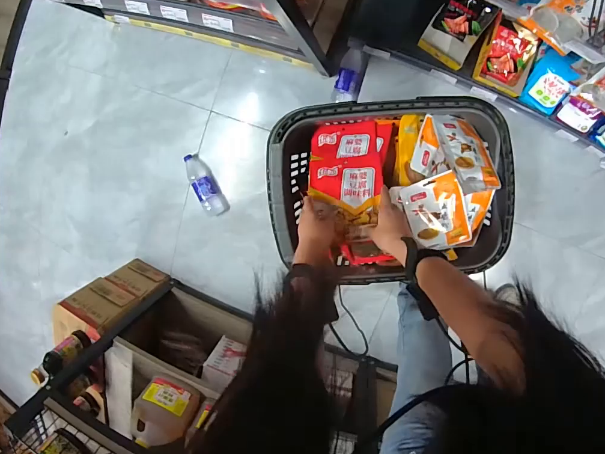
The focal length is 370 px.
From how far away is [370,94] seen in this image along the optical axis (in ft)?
3.83

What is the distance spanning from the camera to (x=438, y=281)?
418 mm

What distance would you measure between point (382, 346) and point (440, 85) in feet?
3.00

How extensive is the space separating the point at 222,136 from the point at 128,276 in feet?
1.99

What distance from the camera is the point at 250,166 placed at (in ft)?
4.01

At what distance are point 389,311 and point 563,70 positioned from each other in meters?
1.00

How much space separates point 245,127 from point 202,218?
34.8 cm

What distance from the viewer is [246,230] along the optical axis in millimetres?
1238

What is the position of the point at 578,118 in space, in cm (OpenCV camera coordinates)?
(80.9, -31.4, 83.7)

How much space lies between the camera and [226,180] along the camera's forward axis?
4.045 feet

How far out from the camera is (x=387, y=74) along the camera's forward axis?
1064 mm

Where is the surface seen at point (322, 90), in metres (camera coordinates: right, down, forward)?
(0.062, -0.467, 1.209)

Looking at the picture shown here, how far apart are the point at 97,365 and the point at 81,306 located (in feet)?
0.59

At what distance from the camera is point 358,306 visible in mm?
1371

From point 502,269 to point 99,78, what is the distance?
168.3 centimetres

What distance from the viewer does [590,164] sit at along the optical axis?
980 mm

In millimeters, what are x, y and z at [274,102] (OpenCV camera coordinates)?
(-99, -410, 1183)

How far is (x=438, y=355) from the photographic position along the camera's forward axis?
26.90 inches
